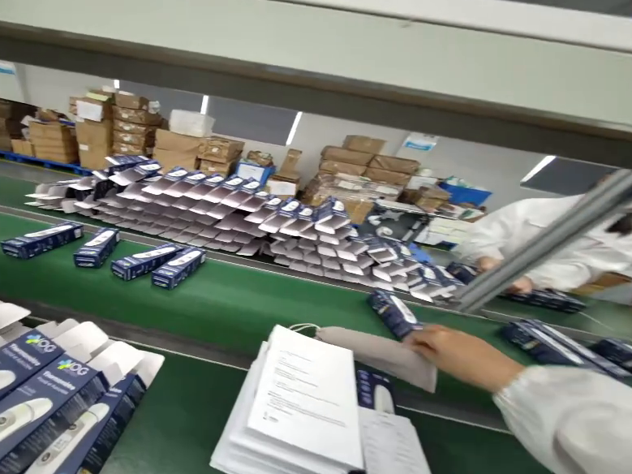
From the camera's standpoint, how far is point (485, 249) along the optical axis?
1.165m

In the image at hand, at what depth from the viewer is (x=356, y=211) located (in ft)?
13.870

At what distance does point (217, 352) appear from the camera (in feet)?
1.209

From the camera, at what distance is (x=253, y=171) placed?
118.16 inches

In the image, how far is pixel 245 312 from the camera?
0.470m

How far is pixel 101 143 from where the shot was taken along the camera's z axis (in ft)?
8.856

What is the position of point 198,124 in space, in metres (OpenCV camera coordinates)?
(-1.380, -1.780, 2.928)

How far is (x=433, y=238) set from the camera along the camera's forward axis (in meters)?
5.098

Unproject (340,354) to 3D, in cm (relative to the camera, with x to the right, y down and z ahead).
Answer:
(2.8, 18.9, 31.8)

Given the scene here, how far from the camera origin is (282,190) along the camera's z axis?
3580 mm

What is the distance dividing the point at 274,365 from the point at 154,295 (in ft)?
1.082

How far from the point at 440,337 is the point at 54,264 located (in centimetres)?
71.0

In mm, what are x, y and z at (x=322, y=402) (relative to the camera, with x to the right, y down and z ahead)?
(7, 213, 245)

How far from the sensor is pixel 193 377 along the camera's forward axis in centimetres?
33.0
